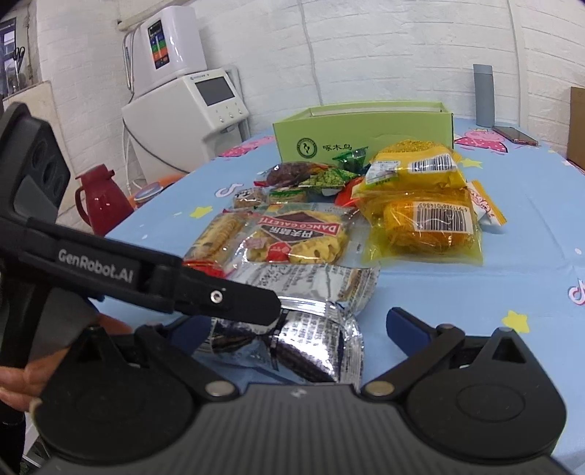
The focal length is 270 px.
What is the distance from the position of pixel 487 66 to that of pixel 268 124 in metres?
0.77

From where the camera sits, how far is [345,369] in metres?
0.12

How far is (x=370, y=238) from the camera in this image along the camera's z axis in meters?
0.23

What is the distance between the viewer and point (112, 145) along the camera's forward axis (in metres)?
0.89

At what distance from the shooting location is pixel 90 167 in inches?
32.02

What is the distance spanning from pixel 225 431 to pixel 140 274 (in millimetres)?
58

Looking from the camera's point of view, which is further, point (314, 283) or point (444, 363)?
point (314, 283)

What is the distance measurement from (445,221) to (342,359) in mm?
142

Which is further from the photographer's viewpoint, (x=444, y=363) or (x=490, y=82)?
(x=490, y=82)

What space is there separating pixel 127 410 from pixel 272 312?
0.292 feet

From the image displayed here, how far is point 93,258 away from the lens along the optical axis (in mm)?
71

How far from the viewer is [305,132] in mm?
406

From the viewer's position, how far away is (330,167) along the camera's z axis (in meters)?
0.34

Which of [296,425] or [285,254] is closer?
[296,425]

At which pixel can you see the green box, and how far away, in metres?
(365, 128), 0.365 metres

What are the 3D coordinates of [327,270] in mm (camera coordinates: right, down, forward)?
(16, 17, 166)

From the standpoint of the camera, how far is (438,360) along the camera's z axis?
67 millimetres

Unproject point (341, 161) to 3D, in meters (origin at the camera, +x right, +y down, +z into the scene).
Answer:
(0.056, -0.116, 0.370)
